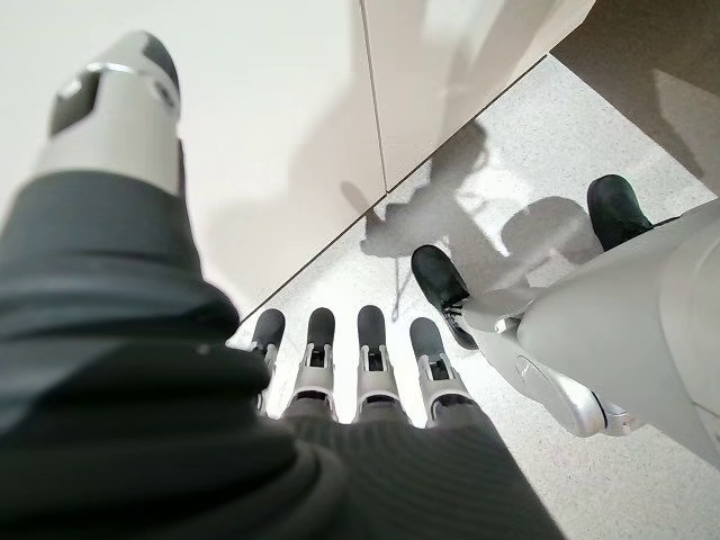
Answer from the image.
Of point x=384, y=107 and point x=443, y=260, the one with the larger depth is point x=443, y=260.
Relative to the camera, point x=504, y=396 sits at a depth of 0.568 metres.
The segment joining point x=384, y=107 and point x=443, y=260 has a length of 0.302 metres.
